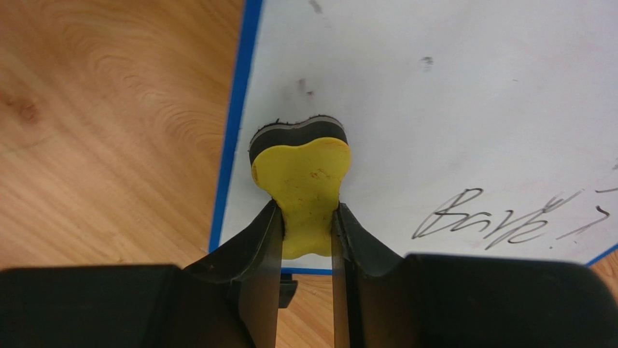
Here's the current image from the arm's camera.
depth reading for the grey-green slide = Not found
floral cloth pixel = Not found
